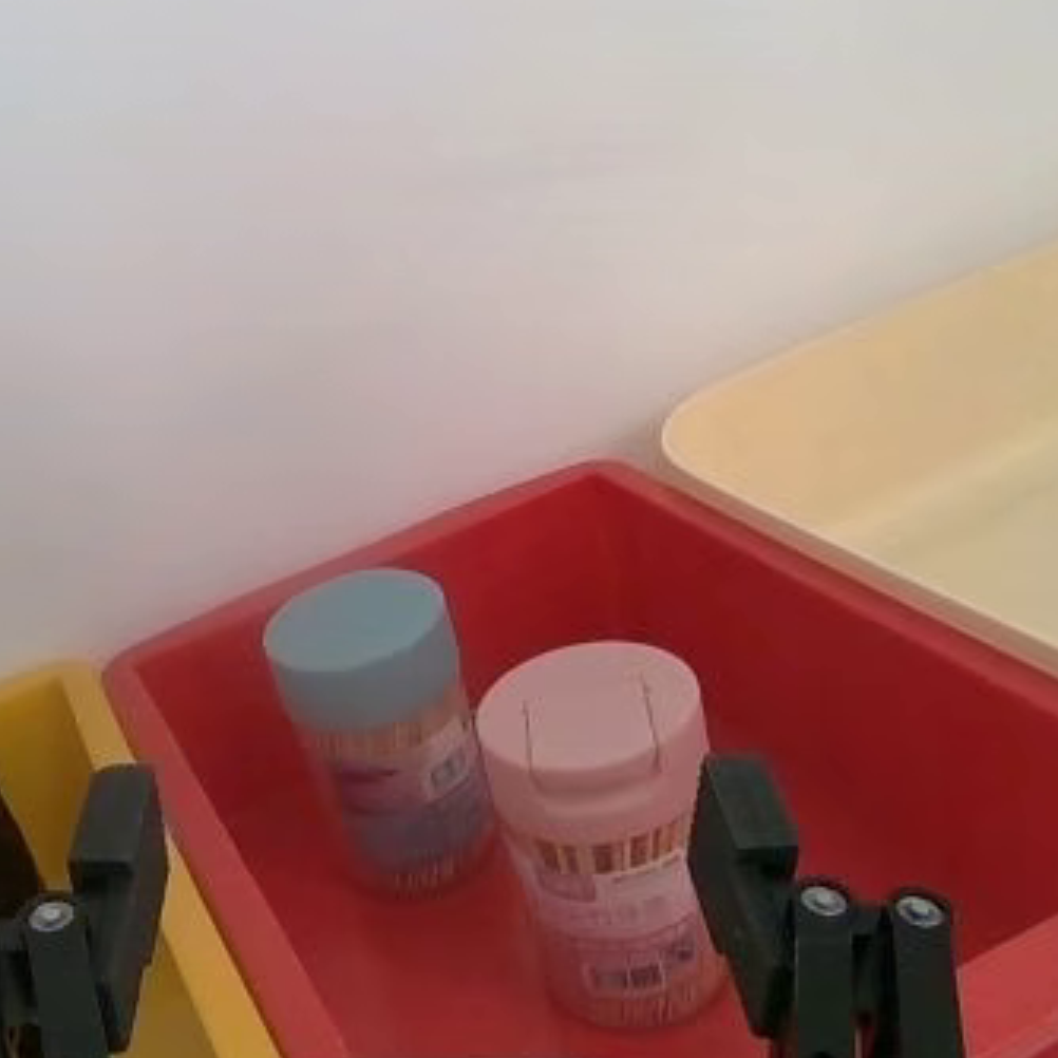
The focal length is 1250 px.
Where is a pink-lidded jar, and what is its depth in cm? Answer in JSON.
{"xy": [593, 736], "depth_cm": 27.2}
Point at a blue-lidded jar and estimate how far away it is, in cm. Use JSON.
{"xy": [369, 663], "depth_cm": 31.9}
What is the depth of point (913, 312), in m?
0.460
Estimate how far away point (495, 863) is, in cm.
37.2
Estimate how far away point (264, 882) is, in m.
0.381
